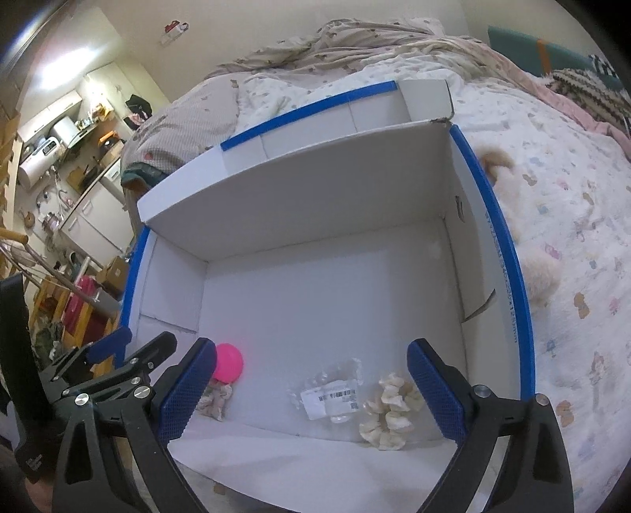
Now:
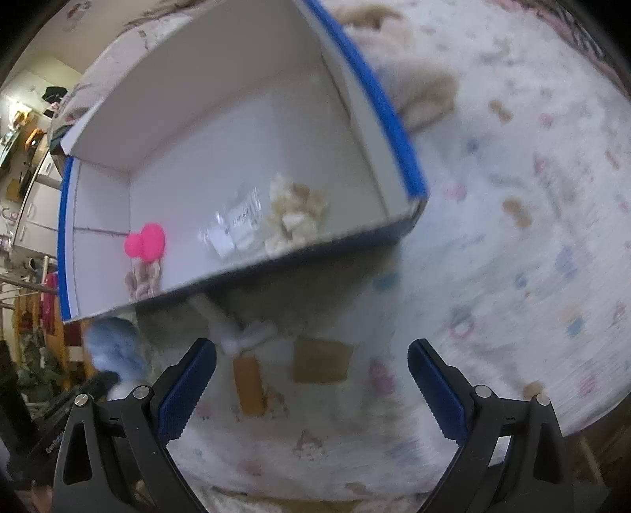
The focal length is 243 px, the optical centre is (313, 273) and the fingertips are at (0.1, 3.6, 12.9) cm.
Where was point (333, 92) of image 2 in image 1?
[452, 276]
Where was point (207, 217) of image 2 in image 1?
[296, 369]
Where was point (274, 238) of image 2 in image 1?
[370, 425]
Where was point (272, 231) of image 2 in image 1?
[369, 418]
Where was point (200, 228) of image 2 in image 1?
[287, 379]
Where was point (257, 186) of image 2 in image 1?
[360, 362]
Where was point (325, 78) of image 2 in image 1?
[447, 255]
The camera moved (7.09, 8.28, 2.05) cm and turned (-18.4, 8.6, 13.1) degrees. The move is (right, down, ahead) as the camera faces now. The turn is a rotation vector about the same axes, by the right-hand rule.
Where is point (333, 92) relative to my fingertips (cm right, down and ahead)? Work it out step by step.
Same point in image 1: (452, 276)
Lens distortion: too large to triangulate
Estimated depth ≈ 18.4 cm
Right of the camera ≈ 1.9 cm
Down from the camera ≈ -17.3 cm
From the fingertips = (right, down, depth) − fingertips = (1.9, -17.3, 18.4) − (0.1, 3.6, 12.9) = (1.8, -20.9, 5.5) cm
Between the fingers? no
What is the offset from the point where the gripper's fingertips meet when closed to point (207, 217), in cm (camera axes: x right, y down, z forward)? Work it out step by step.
Same point in image 1: (296, 369)
Lens distortion: too large to triangulate
Estimated depth ≈ 22.4 cm
Right of the camera ≈ -10.8 cm
Down from the camera ≈ -5.7 cm
From the fingertips = (right, down, depth) − fingertips = (-10.8, -5.7, 22.4) − (0.1, 3.6, 12.9) = (-10.9, -9.3, 9.5) cm
Between the fingers? no
